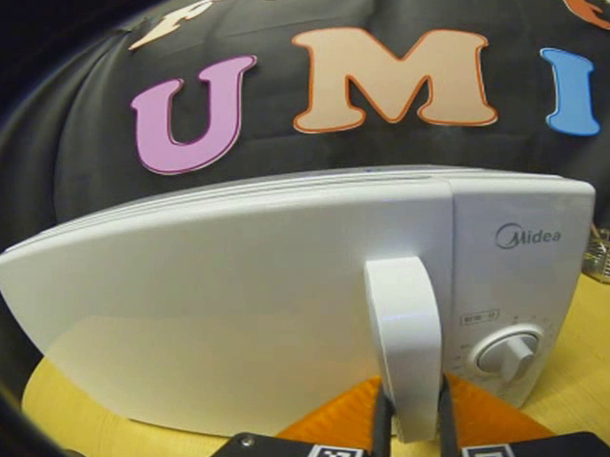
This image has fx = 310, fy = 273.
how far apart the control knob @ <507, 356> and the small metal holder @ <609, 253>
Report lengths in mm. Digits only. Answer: 459
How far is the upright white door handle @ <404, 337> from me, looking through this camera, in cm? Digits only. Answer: 9.1
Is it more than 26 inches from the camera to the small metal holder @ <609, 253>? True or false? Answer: False.
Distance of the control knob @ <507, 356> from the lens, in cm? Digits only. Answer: 12.1
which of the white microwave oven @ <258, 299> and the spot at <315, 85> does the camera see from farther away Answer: spot at <315, 85>
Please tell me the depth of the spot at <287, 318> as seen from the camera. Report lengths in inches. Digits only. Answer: 5.1
